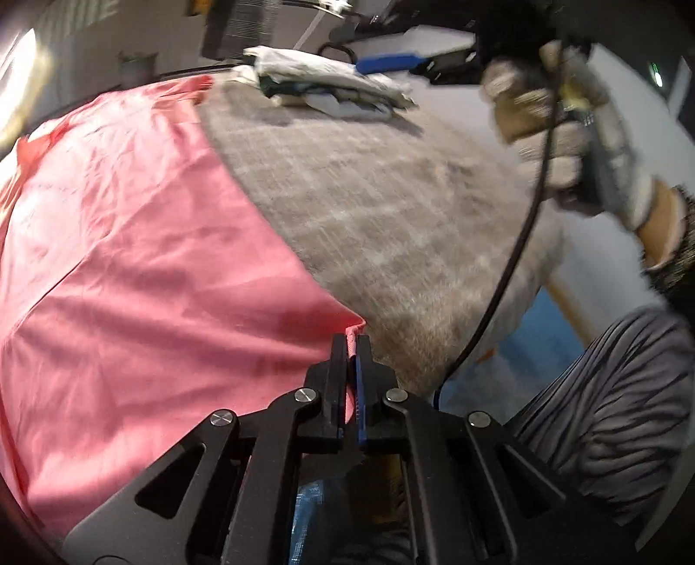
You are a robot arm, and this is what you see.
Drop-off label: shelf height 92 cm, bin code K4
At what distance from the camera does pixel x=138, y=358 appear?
9.3 cm
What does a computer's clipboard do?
It temporarily holds copied or cut data so that it can be pasted elsewhere.
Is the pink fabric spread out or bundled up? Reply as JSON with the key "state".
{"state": "spread out"}
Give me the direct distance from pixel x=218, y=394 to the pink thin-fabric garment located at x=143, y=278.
7.6 cm
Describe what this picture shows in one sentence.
A black gripper holds the corner of a pink cloth lying on a grey-brown covered surface, with a pile of fabric at the back and a gloved hand holding a dark device with a cable on the right.
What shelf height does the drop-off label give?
The label gives a shelf height of 92 cm.
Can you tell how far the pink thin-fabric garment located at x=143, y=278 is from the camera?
11.5 cm
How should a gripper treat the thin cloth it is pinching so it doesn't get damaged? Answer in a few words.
Grip gently and avoid yanking.
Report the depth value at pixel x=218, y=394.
9.9 cm
